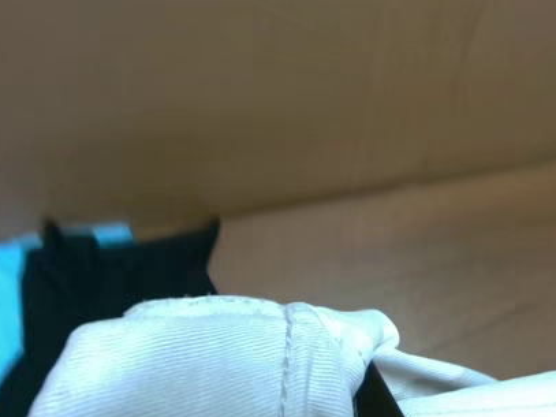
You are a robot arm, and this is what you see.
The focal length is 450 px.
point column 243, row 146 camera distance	63.1 cm
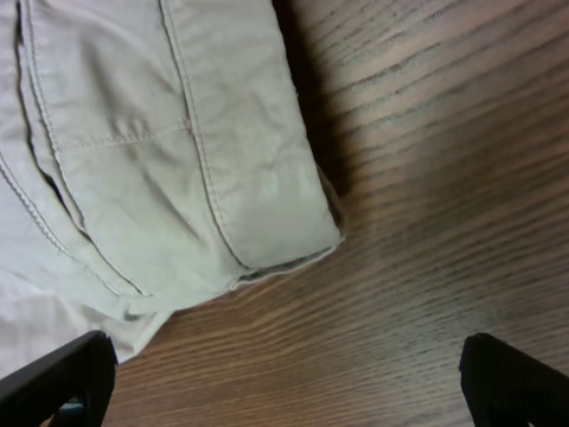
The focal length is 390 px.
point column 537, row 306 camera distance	15.5 cm
